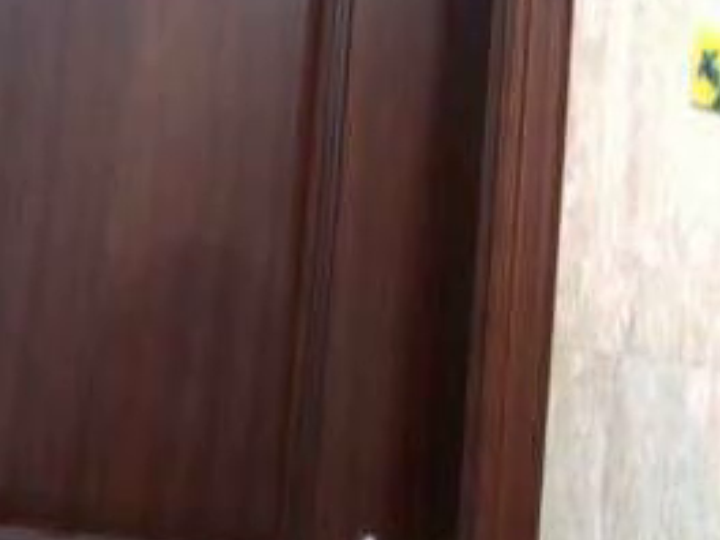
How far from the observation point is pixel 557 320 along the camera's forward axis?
0.899 m

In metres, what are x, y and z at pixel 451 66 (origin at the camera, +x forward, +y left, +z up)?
(0.974, -0.093, 0.160)

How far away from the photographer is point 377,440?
925 millimetres

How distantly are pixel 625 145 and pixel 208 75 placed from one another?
1.405 feet

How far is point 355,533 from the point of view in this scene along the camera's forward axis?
90.6 cm

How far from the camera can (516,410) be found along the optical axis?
2.795ft

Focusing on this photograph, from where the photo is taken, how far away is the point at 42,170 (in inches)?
32.76

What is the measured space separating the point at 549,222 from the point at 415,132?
0.562 feet

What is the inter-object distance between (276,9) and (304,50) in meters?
0.042

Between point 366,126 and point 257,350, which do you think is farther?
point 366,126

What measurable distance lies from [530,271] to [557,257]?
0.097 ft

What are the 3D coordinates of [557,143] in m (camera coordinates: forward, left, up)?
(0.890, -0.187, 0.090)

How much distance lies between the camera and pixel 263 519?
873mm

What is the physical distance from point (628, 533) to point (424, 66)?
42.1 centimetres

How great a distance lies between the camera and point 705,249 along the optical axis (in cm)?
96.8

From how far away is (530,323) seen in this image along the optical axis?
2.837 ft

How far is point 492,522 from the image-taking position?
834 millimetres

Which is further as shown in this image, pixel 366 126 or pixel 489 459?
pixel 366 126

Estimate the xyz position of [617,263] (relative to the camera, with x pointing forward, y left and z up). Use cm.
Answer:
(92.9, -25.6, 0.3)

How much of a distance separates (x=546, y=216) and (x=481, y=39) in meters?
0.156
